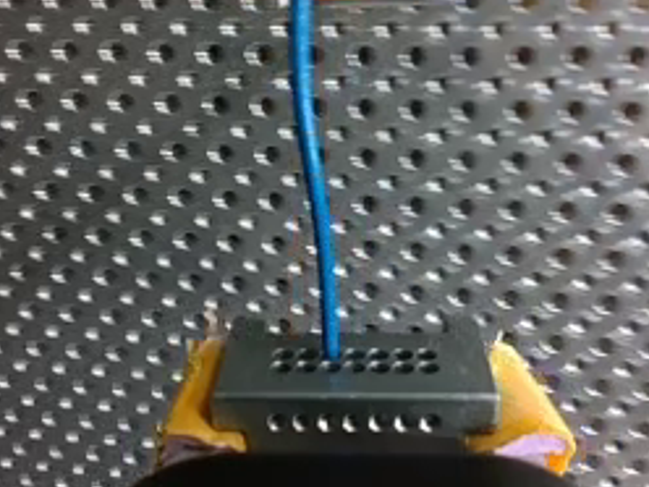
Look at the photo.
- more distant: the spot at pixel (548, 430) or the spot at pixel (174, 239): The spot at pixel (174, 239)
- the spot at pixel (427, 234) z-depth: 32.6 cm
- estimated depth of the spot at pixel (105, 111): 32.9 cm
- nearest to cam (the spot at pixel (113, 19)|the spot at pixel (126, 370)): The spot at pixel (113, 19)
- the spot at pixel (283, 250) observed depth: 34.0 cm
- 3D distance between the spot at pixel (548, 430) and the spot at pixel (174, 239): 25.5 cm
